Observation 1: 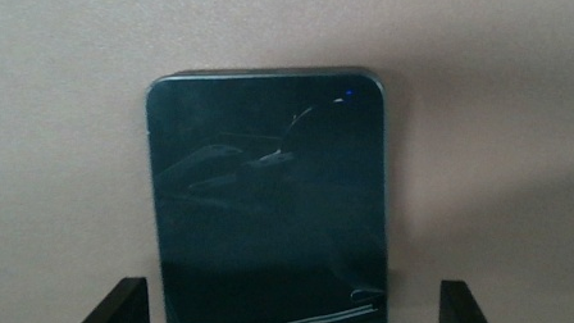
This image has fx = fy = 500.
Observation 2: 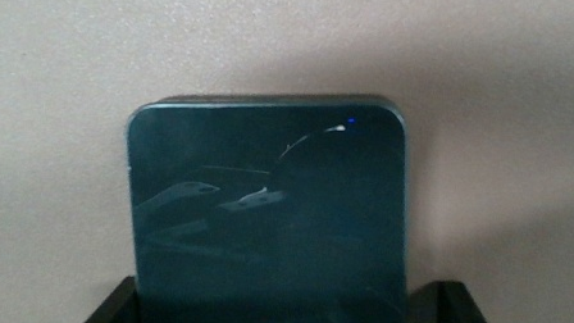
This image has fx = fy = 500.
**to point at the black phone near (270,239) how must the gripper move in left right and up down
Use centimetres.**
0.5 left / 3.1 up

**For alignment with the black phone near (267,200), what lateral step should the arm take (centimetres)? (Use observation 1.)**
0.9 left

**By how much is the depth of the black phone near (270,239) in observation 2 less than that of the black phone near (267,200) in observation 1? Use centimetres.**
2.2

